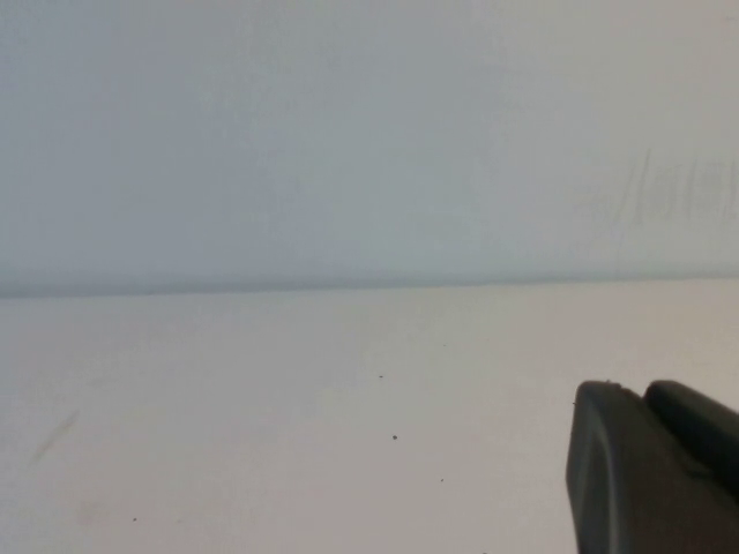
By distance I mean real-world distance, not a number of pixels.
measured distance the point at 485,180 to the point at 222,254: 287 millimetres
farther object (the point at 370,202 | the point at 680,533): The point at 370,202
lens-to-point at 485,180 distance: 717 millimetres
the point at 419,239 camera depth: 745 millimetres
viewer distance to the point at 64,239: 730 millimetres
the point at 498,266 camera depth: 761 millimetres
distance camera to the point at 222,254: 743 millimetres
